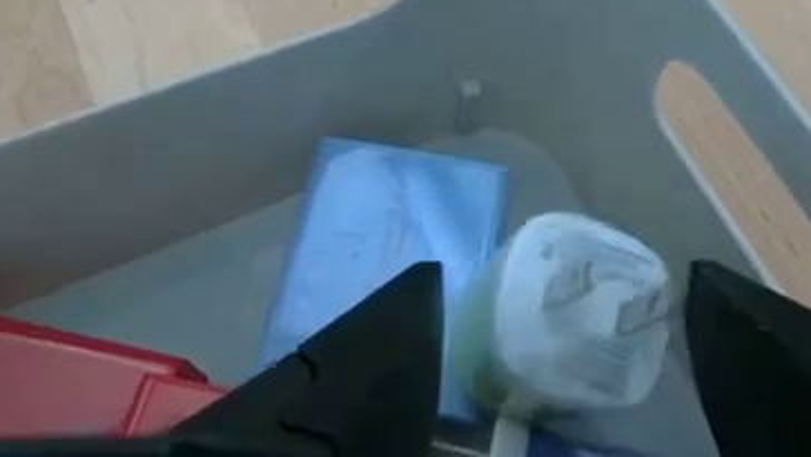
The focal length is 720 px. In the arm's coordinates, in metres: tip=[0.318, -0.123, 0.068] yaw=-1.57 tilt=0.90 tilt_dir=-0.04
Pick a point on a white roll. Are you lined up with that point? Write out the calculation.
White roll: pixel (580, 304)
Where the gripper would land if it went straight down: (562, 291)
Gap right in the picture ≈ 0.003 m
Gap up in the picture ≈ -0.002 m
Picture right, in the arm's axes = (cos(yaw), sin(yaw)) = (cos(-1.57), sin(-1.57)) = (0.001, -1.000)
Picture up, in the arm's axes = (-sin(yaw), cos(yaw)) = (1.000, 0.001)
Move = gap right · picture right + gap up · picture up = 0.003 · (0.001, -1.000) + (-0.002) · (1.000, 0.001) = (-0.002, -0.003) m
Goal = tip + move = (0.318, -0.123) + (-0.002, -0.003) = (0.316, -0.126) m
Distance to move = √((-0.002)² + (-0.003)²) = 0.004 m
Lined up (within 0.02 m)? 0.004 < 0.02, so yes
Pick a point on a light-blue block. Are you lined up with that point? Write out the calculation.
Light-blue block: pixel (382, 239)
Where the gripper would land if it went straight down: (562, 291)
Gap right in the picture ≈ -0.032 m
Gap up in the picture ≈ 0.024 m
Picture right, in the arm's axes = (cos(yaw), sin(yaw)) = (cos(-1.57), sin(-1.57)) = (0.001, -1.000)
Picture up, in the arm's axes = (-sin(yaw), cos(yaw)) = (1.000, 0.001)
Move = gap right · picture right + gap up · picture up = -0.032 · (0.001, -1.000) + 0.024 · (1.000, 0.001) = (0.024, 0.032) m
Goal = tip + move = (0.318, -0.123) + (0.024, 0.032) = (0.342, -0.091) m
Distance to move = √(0.024² + 0.032²) = 0.040 m
Lined up (within 0.02 m)? 0.040 ≥ 0.02, so no
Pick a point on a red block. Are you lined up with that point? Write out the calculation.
Red block: pixel (3, 382)
Where the gripper would land if it went straight down: (562, 291)
Gap right in the picture ≈ -0.100 m
Gap up in the picture ≈ -0.008 m
Picture right, in the arm's axes = (cos(yaw), sin(yaw)) = (cos(-1.57), sin(-1.57)) = (0.001, -1.000)
Picture up, in the arm's axes = (-sin(yaw), cos(yaw)) = (1.000, 0.001)
Move = gap right · picture right + gap up · picture up = -0.100 · (0.001, -1.000) + (-0.008) · (1.000, 0.001) = (-0.008, 0.100) m
Goal = tip + move = (0.318, -0.123) + (-0.008, 0.100) = (0.310, -0.023) m
Distance to move = √((-0.008)² + 0.100²) = 0.100 m
Lined up (within 0.02 m)? 0.100 ≥ 0.02, so no
